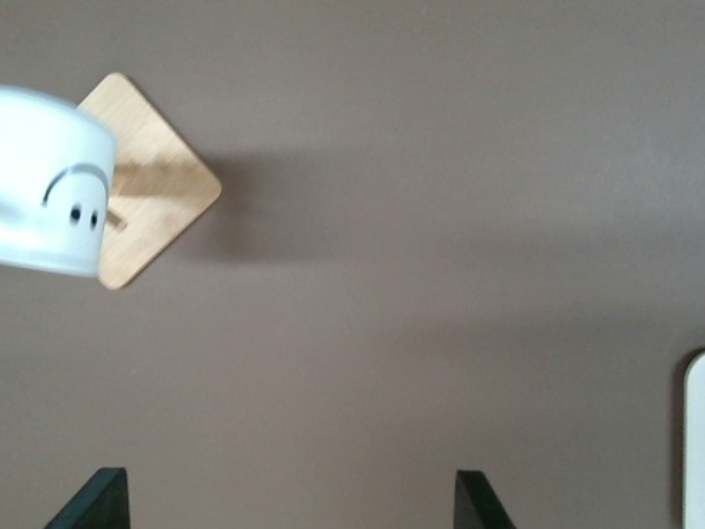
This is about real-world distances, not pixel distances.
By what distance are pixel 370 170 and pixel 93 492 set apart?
45.7 centimetres

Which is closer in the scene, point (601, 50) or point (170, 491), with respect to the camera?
point (601, 50)

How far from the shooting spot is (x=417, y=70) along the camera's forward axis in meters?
0.55

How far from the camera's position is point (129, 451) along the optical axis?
579 mm

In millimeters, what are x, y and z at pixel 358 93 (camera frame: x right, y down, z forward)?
(6, -166, 548)

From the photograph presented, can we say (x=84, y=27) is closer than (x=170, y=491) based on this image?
Yes

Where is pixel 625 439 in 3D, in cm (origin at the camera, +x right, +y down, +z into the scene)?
(28.0, 18.0, 56.9)

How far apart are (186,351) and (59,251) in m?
0.30

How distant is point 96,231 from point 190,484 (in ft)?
1.22

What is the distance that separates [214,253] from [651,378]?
460 millimetres

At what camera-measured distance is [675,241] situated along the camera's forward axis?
0.55 m

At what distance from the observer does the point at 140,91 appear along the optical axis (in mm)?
551

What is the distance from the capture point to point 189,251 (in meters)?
0.56

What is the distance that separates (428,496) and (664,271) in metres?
0.33

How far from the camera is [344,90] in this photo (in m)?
0.55

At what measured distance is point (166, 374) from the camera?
1.877 feet

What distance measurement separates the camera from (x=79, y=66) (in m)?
0.55

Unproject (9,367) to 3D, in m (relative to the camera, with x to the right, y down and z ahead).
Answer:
(-0.372, 0.111, 0.574)

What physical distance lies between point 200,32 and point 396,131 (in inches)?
8.49

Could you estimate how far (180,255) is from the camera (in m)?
0.56
